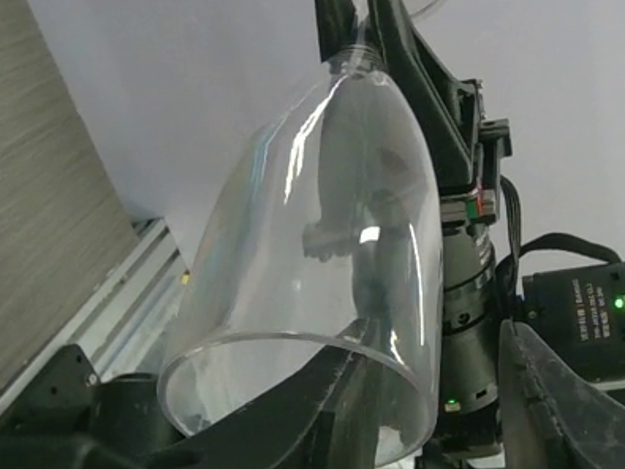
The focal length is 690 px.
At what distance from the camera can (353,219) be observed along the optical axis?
142mm

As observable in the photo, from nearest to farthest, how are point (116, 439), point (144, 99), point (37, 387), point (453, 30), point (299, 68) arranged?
point (116, 439)
point (37, 387)
point (453, 30)
point (299, 68)
point (144, 99)

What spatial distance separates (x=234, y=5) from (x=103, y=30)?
13.5cm

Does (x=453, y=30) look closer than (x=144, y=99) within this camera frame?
Yes

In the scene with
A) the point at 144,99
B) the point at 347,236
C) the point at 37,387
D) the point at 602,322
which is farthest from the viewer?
the point at 144,99

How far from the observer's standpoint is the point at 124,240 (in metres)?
0.75

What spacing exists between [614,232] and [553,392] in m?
0.67

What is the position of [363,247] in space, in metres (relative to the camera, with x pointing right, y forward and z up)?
(0.011, 0.138, -0.003)

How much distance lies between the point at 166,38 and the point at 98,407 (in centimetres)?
36.1

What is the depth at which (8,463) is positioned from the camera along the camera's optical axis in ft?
0.12

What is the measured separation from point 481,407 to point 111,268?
0.48 metres

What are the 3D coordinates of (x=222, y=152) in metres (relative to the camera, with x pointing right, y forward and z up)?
(-0.090, 0.752, 0.085)

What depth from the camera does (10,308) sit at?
1.952 ft

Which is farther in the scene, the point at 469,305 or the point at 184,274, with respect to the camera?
the point at 184,274

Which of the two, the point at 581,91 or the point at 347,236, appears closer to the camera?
the point at 347,236

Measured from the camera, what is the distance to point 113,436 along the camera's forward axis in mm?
504

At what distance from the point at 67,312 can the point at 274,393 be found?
59.3 cm

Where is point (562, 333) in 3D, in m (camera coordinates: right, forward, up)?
(0.112, 0.292, -0.044)

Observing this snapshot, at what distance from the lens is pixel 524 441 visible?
0.08 m

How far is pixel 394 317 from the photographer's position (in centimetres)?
13.1

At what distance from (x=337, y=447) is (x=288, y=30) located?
24.75 inches

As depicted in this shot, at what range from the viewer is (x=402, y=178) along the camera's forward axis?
157mm

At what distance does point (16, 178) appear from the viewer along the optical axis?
627mm
